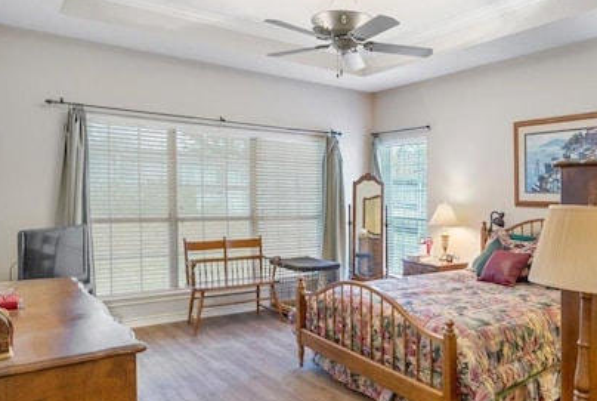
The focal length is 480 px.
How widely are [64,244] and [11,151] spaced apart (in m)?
1.17

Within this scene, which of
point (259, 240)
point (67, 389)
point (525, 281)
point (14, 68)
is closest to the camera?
point (67, 389)

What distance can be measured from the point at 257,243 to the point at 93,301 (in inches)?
116

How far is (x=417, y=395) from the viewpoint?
262cm

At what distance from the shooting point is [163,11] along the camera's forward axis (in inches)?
172

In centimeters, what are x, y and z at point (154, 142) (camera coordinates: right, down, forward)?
(-144, -59, 512)

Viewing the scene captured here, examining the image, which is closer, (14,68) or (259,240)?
(14,68)

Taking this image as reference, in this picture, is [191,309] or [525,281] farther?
[191,309]

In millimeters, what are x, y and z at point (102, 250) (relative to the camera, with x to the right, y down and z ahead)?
(-1855, 488, 4898)

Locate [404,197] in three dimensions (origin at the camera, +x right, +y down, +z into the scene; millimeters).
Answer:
(1406, -39, 6148)

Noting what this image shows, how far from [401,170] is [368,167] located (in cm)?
50

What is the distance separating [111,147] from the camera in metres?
4.91

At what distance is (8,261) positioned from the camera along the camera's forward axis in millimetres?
4434

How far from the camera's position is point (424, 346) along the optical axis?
8.82ft

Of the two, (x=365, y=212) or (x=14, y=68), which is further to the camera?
(x=365, y=212)

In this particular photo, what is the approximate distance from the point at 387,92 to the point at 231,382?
4.22 m

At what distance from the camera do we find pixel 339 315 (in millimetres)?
3451

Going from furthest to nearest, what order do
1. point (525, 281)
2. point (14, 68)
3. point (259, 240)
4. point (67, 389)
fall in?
point (259, 240) > point (14, 68) > point (525, 281) > point (67, 389)

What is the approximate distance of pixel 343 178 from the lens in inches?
247

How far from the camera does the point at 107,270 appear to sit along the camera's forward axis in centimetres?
492

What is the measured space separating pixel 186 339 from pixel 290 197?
211 cm

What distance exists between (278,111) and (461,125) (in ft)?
7.07

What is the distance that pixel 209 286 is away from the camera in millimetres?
5205
